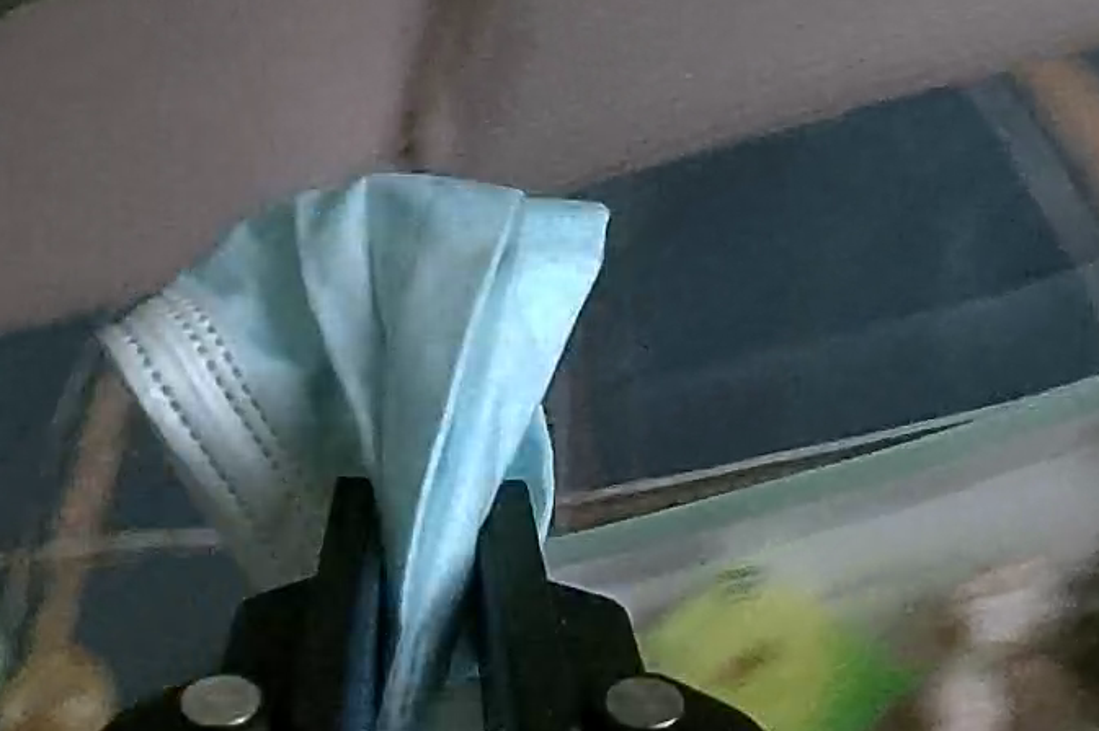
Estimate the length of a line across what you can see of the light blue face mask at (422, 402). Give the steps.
Actual size ≈ 6.2 cm
Edge pixels: (236, 549), (600, 264)
Size in pixels = √((600 − 236)² + (549 − 264)²) = 462 px
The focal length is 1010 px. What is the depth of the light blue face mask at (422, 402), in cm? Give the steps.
Distance from the camera = focal length × actual size ÷ size in pixels = 1010 × 6.2 ÷ 462 = 13.6 cm
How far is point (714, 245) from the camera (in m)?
0.364
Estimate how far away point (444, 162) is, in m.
0.521
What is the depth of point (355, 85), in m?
0.615
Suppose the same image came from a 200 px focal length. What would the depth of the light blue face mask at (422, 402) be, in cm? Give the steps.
Distance from the camera = focal length × actual size ÷ size in pixels = 200 × 6.2 ÷ 462 = 2.7 cm
